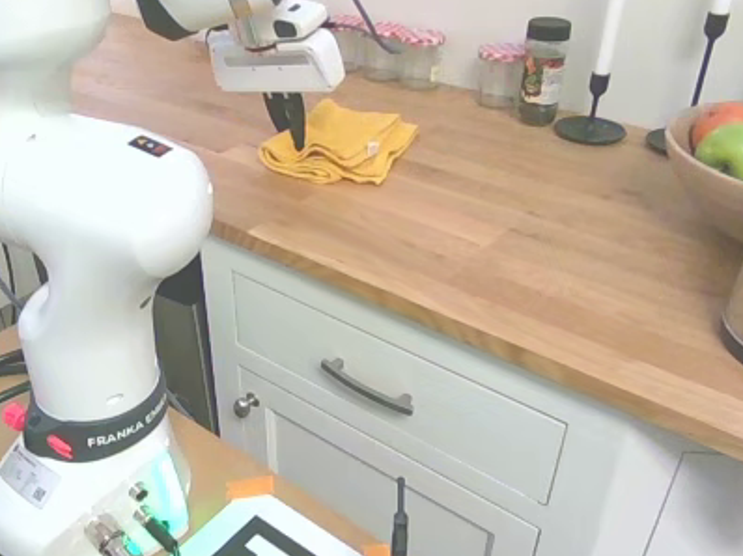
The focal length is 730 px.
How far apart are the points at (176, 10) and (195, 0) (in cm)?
2.4
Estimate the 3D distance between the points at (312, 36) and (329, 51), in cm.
2.9
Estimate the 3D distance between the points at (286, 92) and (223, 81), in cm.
10.3
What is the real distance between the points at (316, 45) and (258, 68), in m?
0.11
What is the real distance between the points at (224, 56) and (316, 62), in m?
0.16
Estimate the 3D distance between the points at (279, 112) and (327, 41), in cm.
13.5
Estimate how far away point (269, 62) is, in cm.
97.9
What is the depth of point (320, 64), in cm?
92.9
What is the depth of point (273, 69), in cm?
98.0
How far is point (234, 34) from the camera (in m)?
0.95
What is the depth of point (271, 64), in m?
0.98
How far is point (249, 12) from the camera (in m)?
0.84
